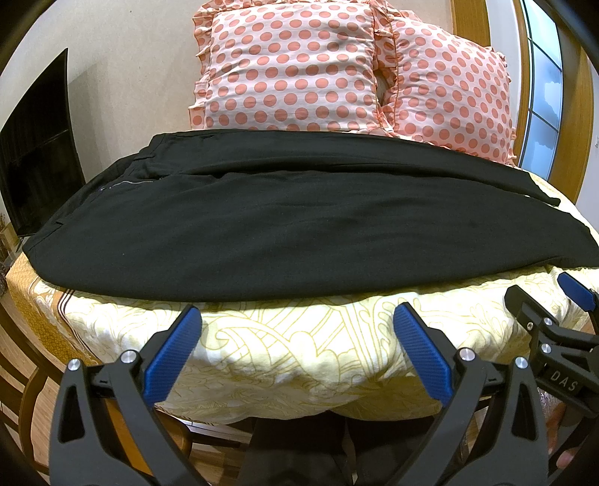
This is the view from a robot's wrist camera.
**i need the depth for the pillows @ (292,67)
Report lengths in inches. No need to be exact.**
Estimated at 16 inches.

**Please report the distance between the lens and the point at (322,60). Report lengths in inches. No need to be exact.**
Maybe 15 inches.

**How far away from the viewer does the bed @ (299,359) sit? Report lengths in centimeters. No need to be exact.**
About 10 centimeters.

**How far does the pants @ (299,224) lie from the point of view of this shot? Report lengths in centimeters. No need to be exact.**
Looks like 17 centimeters.

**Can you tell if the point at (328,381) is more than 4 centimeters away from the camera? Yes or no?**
Yes

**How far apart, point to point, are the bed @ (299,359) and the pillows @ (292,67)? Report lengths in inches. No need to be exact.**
Around 21 inches.

